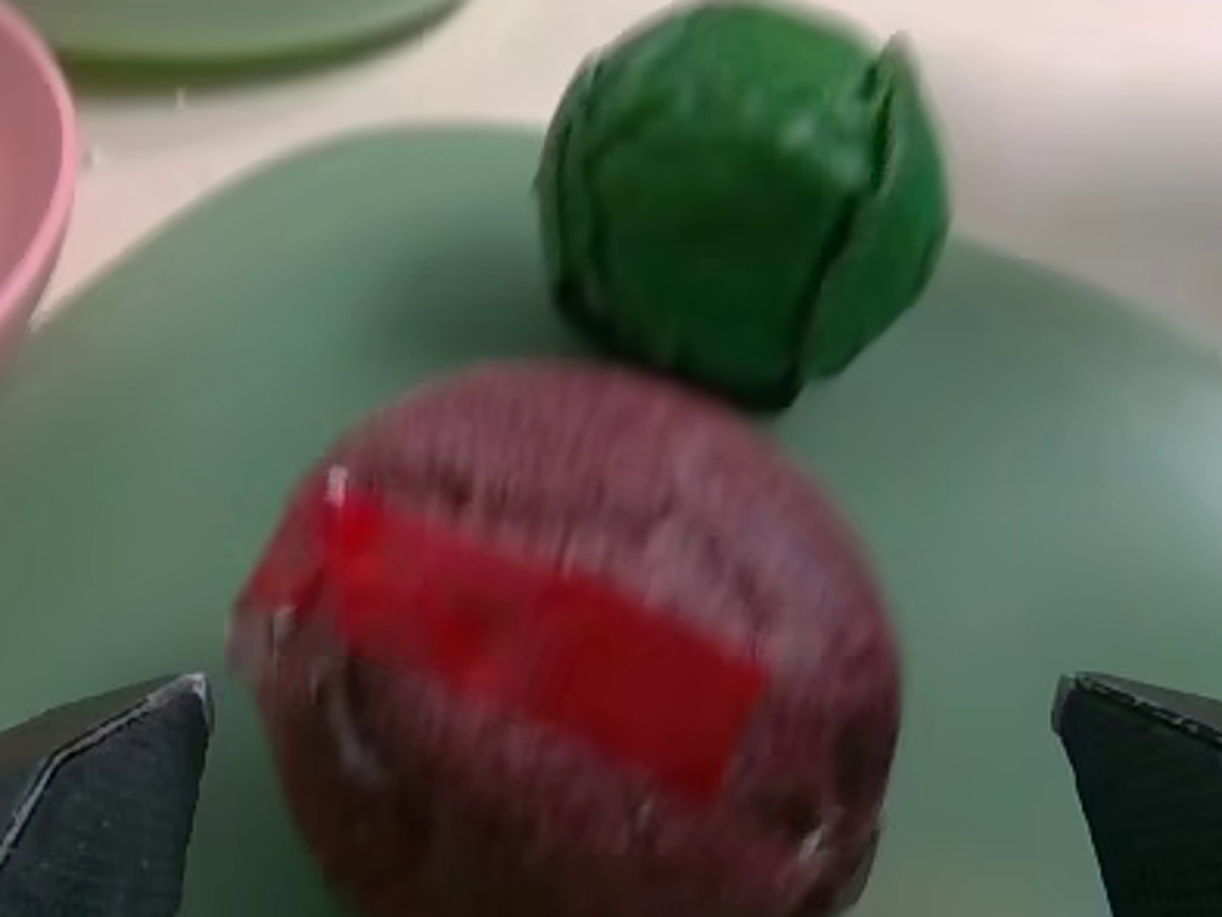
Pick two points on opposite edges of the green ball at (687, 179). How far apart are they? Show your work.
Actual span ≈ 5.4 cm
Edge pixels: (548, 136), (937, 257)
Span in the image = √((937 − 548)² + (257 − 136)²) = 407 px
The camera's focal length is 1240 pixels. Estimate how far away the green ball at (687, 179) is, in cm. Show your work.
Depth = focal length × actual span / span in the image = 1240 × 5.4 / 407 = 16.5 cm
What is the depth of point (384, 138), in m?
0.231
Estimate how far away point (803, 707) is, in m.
0.092
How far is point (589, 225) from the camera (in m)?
0.163
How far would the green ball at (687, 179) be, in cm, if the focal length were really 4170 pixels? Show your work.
Depth = focal length × actual span / span in the image = 4170 × 5.4 / 407 = 55.3 cm
